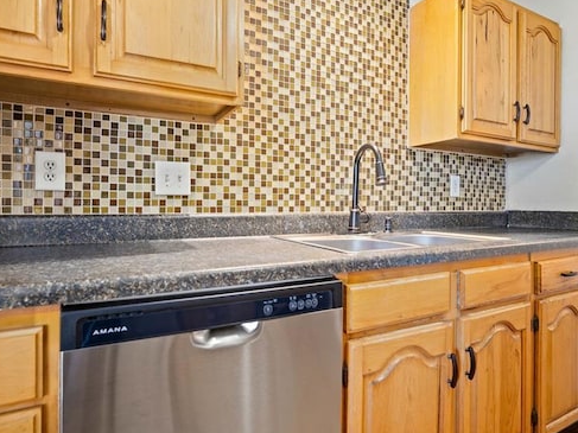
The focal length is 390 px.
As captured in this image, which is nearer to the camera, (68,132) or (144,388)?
(144,388)

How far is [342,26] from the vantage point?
1.79 meters

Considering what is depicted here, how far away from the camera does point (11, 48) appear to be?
87cm

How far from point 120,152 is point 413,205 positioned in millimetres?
1451

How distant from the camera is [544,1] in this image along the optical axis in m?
2.31

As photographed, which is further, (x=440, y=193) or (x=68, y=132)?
(x=440, y=193)

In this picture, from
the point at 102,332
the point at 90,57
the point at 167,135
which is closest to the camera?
the point at 102,332

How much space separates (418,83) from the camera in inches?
77.9

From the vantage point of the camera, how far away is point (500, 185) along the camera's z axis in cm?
246

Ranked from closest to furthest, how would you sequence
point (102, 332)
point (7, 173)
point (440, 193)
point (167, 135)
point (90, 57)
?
point (102, 332), point (90, 57), point (7, 173), point (167, 135), point (440, 193)

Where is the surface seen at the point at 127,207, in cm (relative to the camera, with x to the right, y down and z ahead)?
(-57, -3, 133)

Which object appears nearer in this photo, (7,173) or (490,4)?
(7,173)

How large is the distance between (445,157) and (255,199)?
122cm

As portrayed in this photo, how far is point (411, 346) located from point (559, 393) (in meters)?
0.94

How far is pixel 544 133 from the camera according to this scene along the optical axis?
215 centimetres

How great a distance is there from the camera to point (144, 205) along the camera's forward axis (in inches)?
53.5

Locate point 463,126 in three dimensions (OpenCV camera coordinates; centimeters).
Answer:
(81, -42, 180)

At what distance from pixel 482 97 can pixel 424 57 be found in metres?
0.35

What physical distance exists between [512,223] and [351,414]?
192 cm

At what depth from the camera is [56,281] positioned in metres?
0.69

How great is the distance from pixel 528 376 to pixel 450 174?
1088 mm

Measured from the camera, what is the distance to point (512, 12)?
6.46 feet

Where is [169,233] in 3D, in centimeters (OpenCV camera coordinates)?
(-43, 6, 137)
